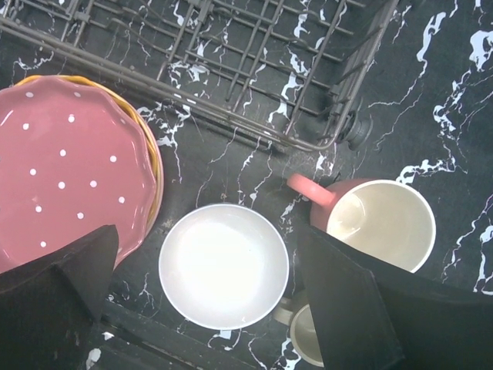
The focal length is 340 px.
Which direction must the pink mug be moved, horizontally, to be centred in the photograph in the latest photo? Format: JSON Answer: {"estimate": "left"}
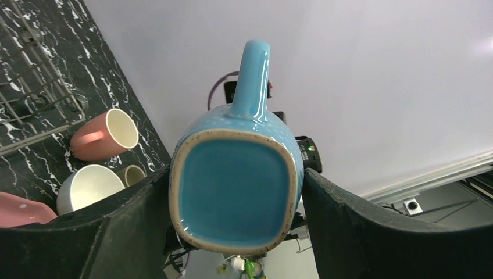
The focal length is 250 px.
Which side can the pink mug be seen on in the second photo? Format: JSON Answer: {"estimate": "left"}
